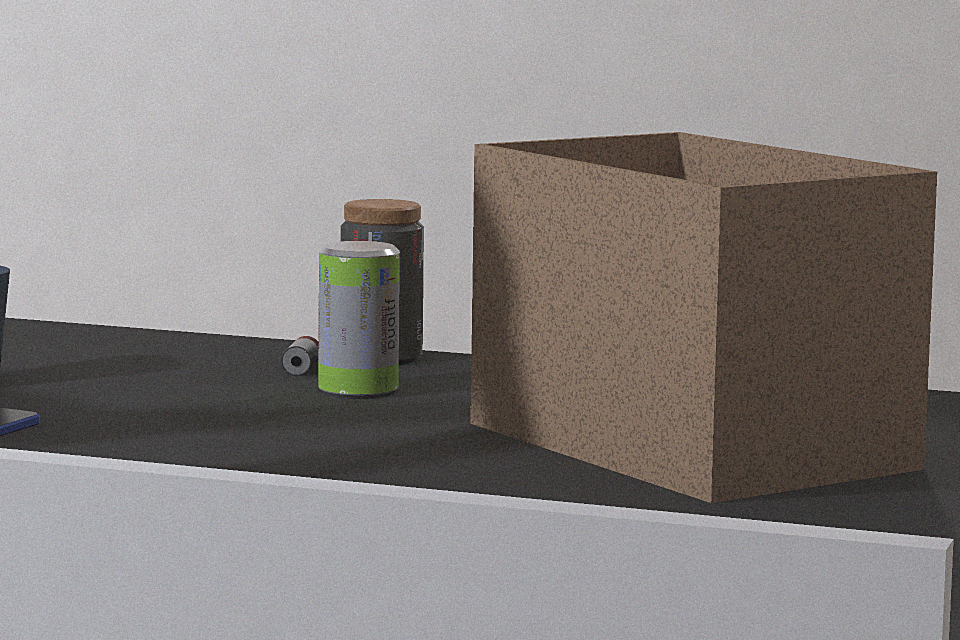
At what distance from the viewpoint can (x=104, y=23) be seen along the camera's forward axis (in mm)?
2739

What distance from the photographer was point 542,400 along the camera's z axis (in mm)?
2017

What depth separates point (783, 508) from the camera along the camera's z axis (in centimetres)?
184.5

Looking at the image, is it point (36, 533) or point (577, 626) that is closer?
point (577, 626)

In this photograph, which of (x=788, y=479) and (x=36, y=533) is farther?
(x=788, y=479)

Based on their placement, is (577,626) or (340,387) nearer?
(577,626)

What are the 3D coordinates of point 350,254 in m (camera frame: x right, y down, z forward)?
(-0.105, -0.053, 2.166)

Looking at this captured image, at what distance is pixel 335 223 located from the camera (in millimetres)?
2691

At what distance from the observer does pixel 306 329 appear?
2720 mm

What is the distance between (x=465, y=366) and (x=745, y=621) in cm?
115.6

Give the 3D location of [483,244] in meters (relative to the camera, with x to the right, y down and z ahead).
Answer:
(0.003, -0.058, 2.065)

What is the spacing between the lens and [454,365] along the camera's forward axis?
2336mm

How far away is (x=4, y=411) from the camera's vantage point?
2.082 metres

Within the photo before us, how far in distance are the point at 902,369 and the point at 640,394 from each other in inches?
7.62

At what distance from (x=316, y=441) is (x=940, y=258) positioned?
0.739 m

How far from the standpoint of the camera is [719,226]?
5.983 ft

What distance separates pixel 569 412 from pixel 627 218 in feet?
0.546

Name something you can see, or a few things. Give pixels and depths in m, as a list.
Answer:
- can (358, 319): 2.173 m
